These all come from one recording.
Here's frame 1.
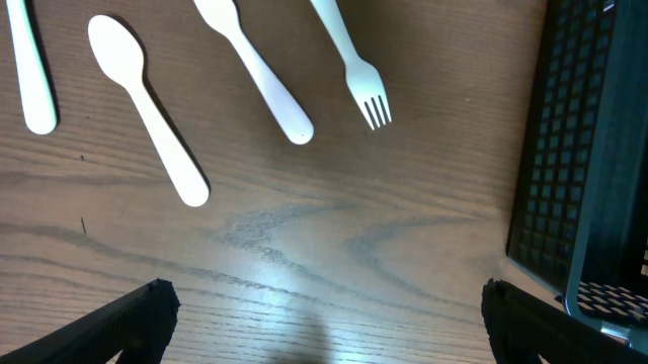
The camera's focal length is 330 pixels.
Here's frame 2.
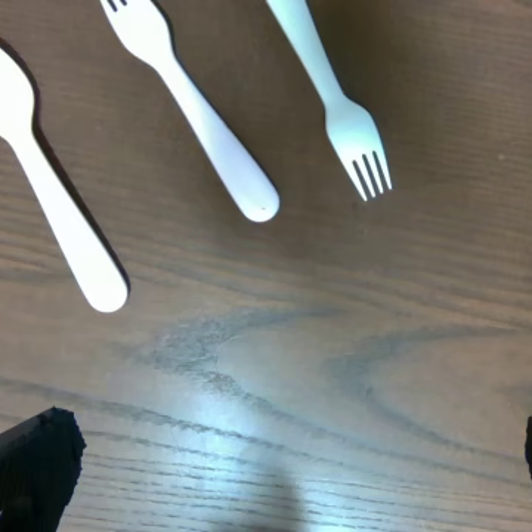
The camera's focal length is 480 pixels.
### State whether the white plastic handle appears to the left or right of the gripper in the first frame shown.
left

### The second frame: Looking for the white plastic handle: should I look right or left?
left

